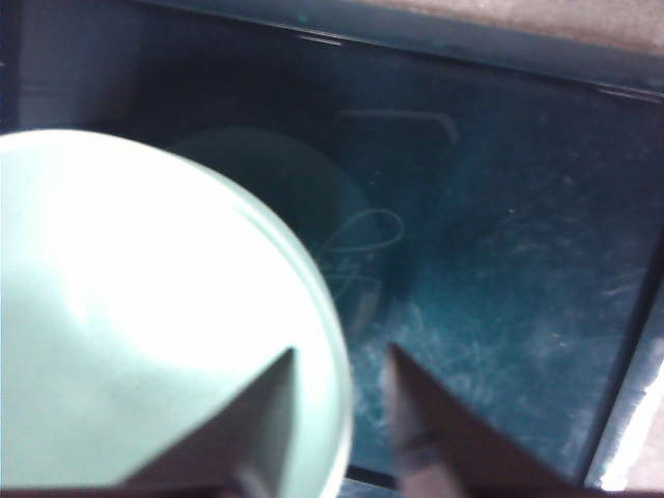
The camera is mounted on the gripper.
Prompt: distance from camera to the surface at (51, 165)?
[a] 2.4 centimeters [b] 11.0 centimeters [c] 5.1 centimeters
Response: b

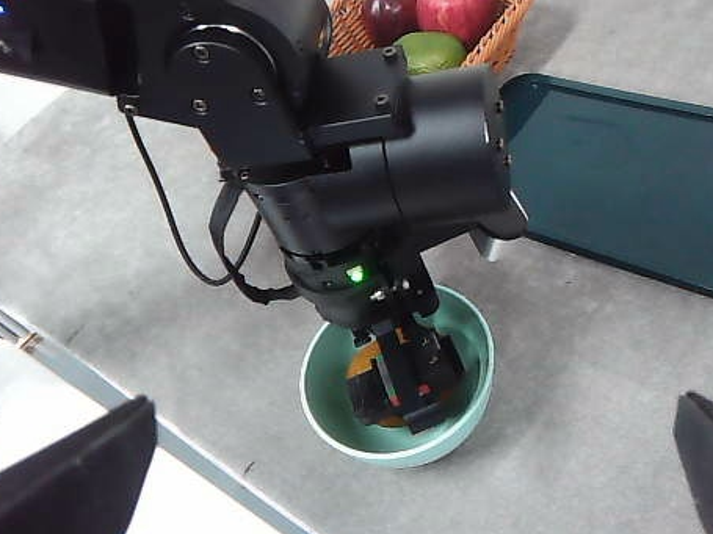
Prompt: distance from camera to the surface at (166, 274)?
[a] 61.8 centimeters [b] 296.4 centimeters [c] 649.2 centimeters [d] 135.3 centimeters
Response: a

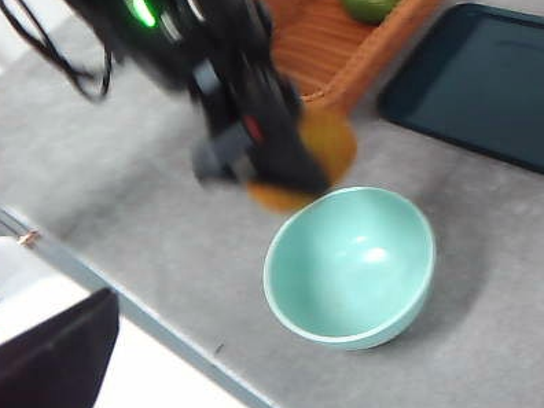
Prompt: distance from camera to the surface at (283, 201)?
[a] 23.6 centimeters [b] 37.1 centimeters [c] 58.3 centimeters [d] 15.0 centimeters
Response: b

